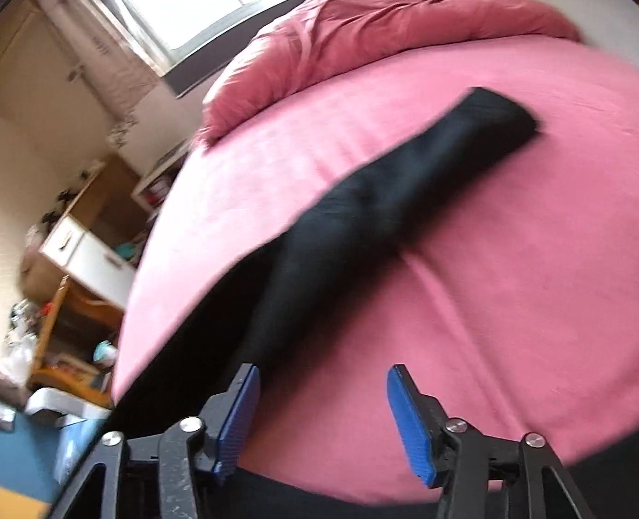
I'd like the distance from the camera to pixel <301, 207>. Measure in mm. 409 millimetres
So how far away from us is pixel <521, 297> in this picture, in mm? 191 millimetres
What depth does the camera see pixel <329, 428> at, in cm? 20.3 centimetres
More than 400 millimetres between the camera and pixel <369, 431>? No
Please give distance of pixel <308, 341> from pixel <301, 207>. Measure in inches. 8.4 inches
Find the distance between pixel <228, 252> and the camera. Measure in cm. 43.4 centimetres
